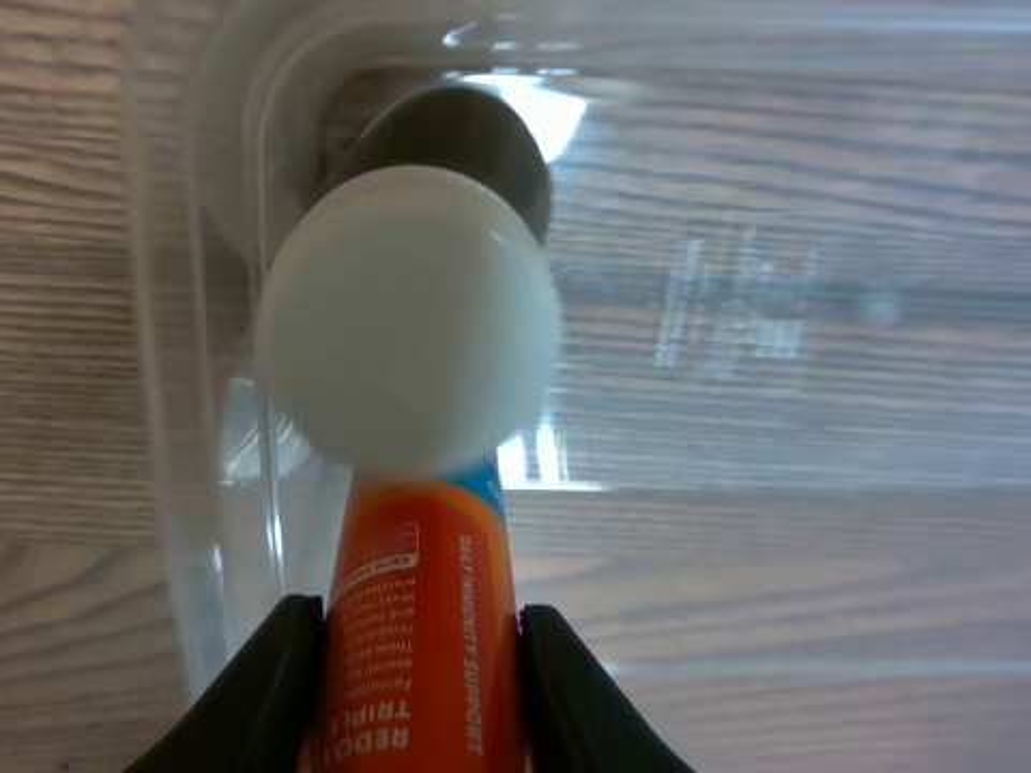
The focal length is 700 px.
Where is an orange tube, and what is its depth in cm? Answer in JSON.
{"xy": [419, 683], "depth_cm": 7.3}
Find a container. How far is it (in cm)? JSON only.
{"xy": [802, 471], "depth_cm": 20.6}
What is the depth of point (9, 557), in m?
0.207
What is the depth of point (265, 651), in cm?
7.6
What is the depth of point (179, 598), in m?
0.215
